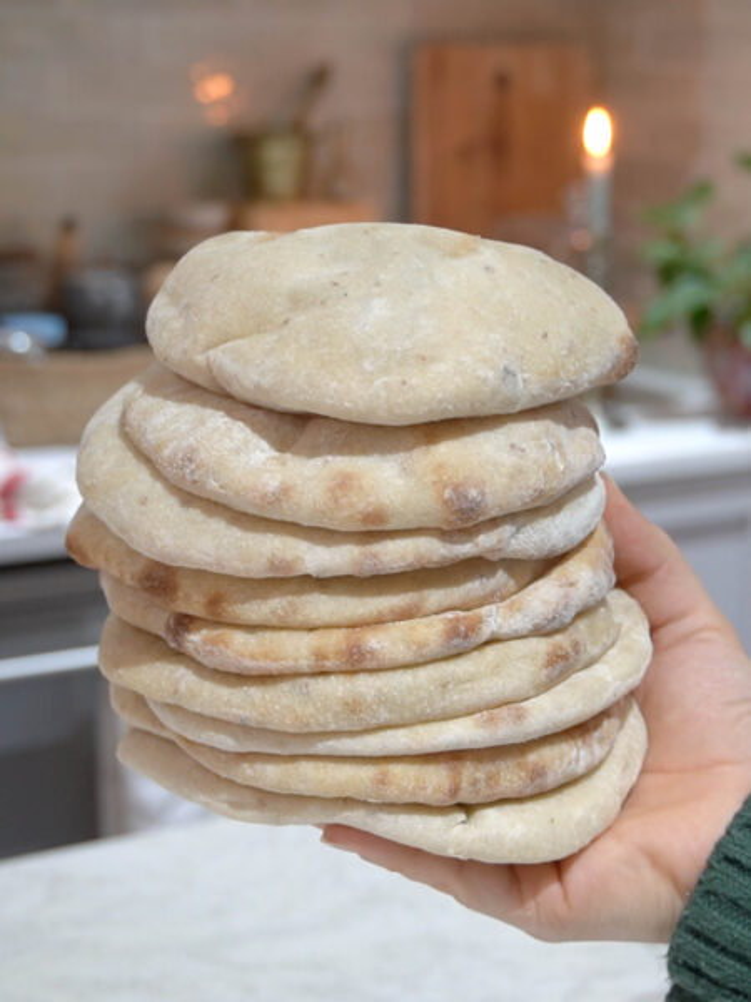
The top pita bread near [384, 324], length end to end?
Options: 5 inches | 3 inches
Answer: 5 inches
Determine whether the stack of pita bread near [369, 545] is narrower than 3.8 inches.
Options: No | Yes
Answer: No
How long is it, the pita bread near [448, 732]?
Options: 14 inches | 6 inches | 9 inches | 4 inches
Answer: 6 inches
